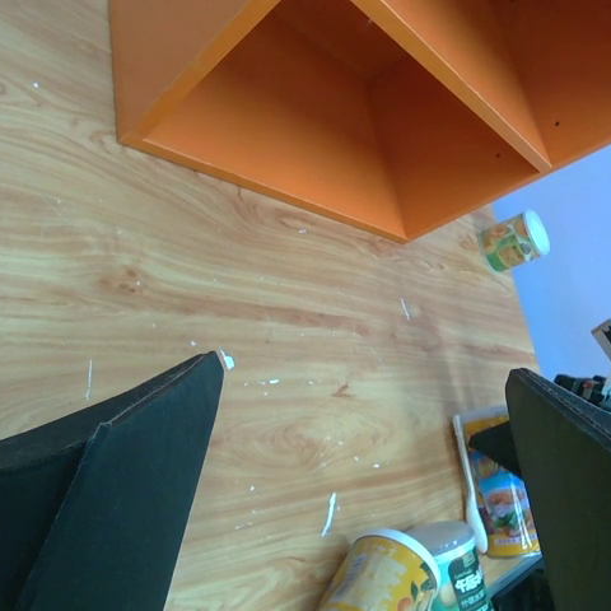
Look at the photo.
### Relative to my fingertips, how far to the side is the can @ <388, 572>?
Right by 0.017 meters

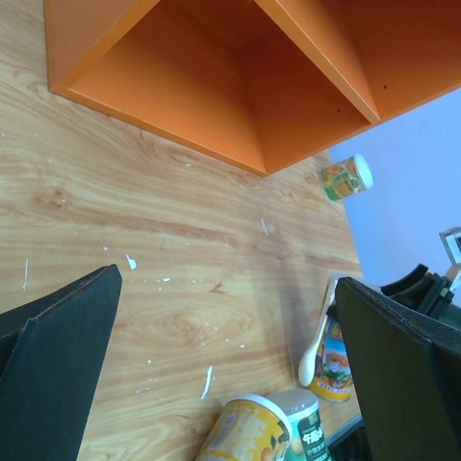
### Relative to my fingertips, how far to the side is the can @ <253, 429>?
Right by 0.022 meters

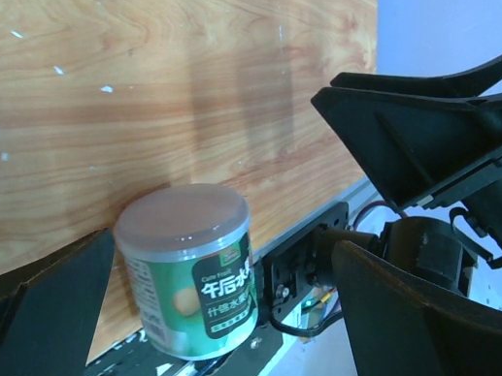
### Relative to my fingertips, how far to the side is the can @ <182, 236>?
Left by 0.018 meters

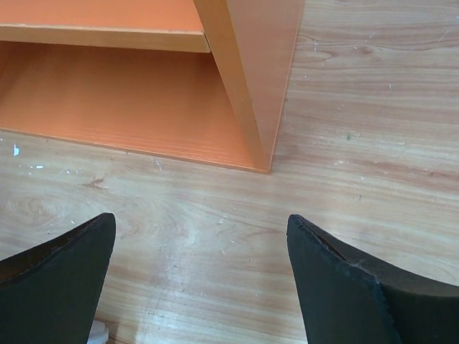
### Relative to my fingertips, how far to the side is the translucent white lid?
Left by 0.085 meters

